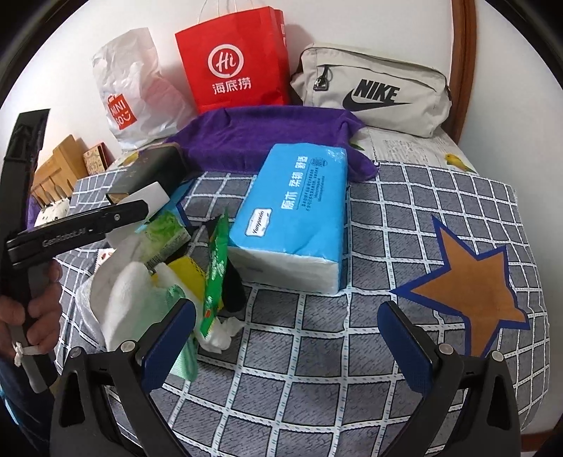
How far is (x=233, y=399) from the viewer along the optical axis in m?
0.132

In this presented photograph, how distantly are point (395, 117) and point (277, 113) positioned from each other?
248 mm

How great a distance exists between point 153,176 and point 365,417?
35.3 cm

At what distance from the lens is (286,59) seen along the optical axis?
1.270 feet

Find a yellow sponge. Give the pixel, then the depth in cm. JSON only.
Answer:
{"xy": [187, 271], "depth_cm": 17.7}

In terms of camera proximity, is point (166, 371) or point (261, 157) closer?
point (166, 371)

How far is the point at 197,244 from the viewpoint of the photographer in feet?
0.765

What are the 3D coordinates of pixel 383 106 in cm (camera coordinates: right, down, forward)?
(19.3, -26.4, 33.9)

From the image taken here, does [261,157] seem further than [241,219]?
Yes

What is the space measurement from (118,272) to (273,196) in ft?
0.472

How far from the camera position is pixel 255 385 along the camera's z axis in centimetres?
14.0

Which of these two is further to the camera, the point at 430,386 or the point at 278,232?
the point at 278,232

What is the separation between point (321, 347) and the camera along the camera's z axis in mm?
154

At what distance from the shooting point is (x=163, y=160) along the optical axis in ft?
0.862

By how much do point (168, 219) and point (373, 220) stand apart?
0.237 metres

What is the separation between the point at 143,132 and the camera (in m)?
0.409

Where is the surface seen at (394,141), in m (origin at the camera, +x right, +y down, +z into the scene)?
(0.205, -0.184, 0.342)

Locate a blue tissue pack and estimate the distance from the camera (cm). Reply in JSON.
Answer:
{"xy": [299, 214], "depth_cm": 16.4}

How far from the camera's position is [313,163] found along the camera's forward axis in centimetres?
20.4

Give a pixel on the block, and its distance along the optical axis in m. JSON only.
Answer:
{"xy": [151, 197], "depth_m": 0.203}
